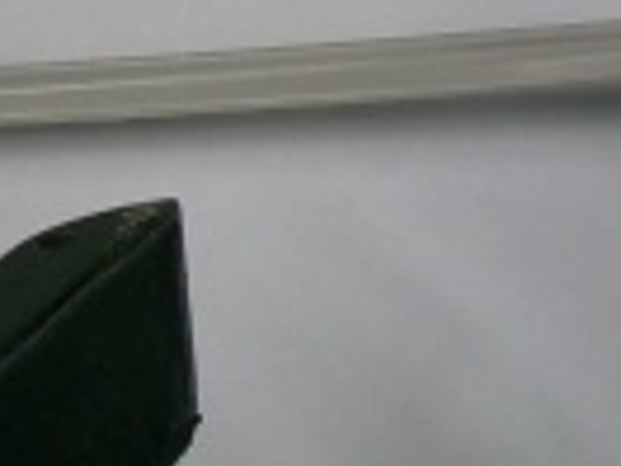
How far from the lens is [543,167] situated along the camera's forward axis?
5.93 inches

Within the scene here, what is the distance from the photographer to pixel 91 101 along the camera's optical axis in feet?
0.571

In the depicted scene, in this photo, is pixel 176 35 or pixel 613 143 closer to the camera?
pixel 613 143

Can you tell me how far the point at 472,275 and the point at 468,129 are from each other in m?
0.026

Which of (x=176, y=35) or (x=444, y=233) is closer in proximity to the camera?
(x=444, y=233)

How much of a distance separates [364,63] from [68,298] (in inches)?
3.47

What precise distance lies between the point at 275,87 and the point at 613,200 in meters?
0.055

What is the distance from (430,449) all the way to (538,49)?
2.33 inches

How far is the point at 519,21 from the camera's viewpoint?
167mm

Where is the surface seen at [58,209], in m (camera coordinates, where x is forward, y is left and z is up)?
(0.176, 0.038, 0.004)

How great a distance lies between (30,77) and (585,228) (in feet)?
0.308

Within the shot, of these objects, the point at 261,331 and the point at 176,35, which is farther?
the point at 176,35

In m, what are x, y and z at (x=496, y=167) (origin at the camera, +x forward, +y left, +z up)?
(0.153, -0.028, 0.010)

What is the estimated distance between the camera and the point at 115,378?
8.2 cm

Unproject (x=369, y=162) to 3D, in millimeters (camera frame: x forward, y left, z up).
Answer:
(161, -10, 11)

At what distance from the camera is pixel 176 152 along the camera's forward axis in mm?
174

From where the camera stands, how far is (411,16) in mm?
174

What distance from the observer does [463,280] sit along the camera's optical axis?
0.477 feet

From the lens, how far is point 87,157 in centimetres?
18.0

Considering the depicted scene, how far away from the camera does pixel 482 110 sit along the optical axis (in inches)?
6.28
